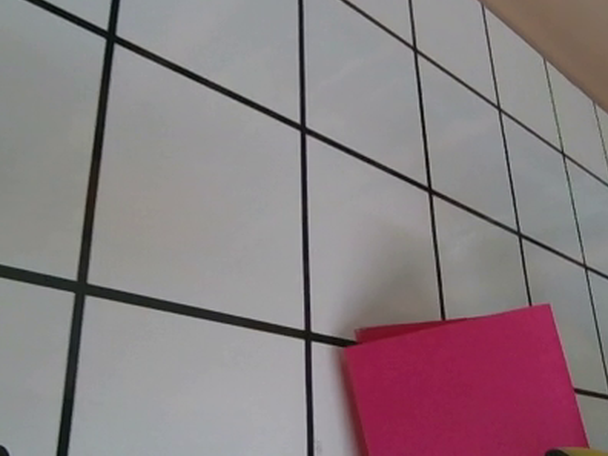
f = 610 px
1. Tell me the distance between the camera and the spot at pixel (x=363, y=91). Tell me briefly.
It's about 0.338 m away.
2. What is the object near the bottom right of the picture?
A folded pink sheet, likely paper
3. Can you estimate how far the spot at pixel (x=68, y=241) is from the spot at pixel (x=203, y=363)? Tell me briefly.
It comes to 0.063 m.
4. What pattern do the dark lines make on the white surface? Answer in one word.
Grid
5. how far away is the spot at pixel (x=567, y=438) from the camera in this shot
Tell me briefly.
0.259 m, roughly.
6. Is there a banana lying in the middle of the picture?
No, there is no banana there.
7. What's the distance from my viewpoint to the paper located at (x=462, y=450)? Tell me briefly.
Somewhere near 0.250 m.
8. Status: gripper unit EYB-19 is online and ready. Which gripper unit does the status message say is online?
Unit EYB-19
